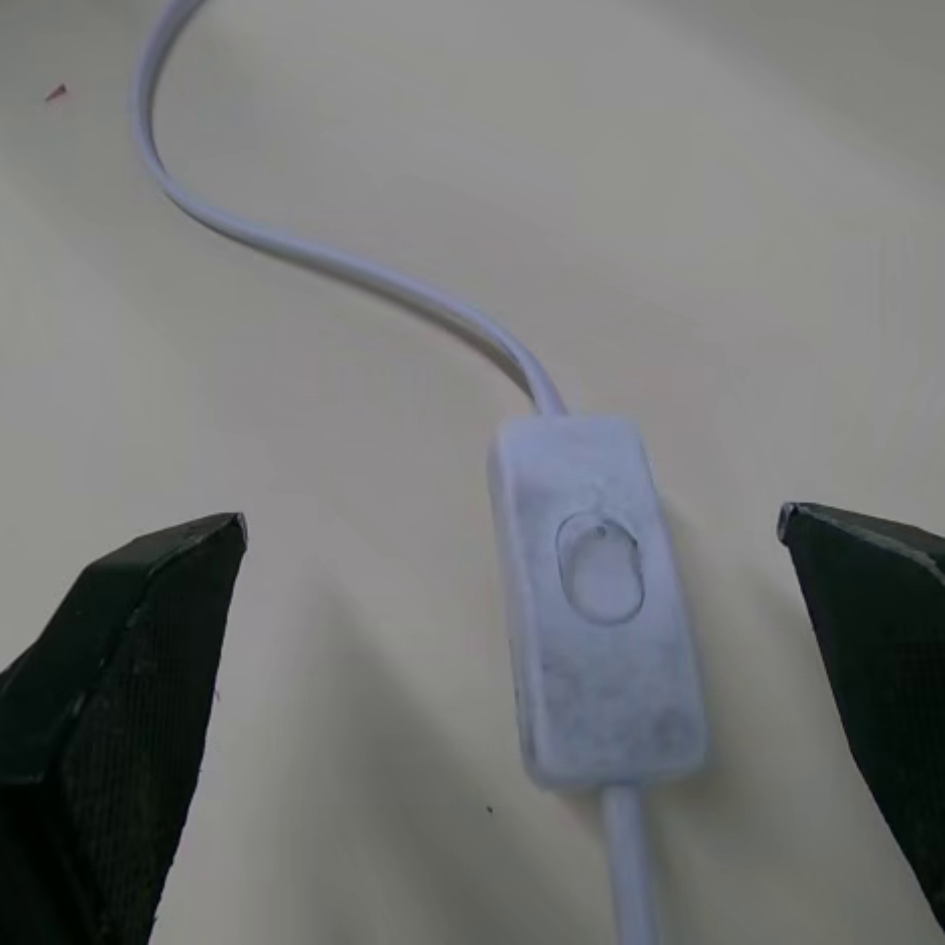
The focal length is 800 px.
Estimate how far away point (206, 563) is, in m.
0.088
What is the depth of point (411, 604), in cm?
14.0
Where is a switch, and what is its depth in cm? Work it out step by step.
Pixel: (598, 596)
Edge pixels: (594, 515), (606, 621)
Size in pixels = √((606 - 594)² + (621 - 515)²) = 107 px
True size ≈ 1.6 cm
Distance from the camera = focal length · true size / size in pixels = 800 · 1.6 / 107 = 12.0 cm
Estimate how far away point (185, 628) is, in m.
0.080
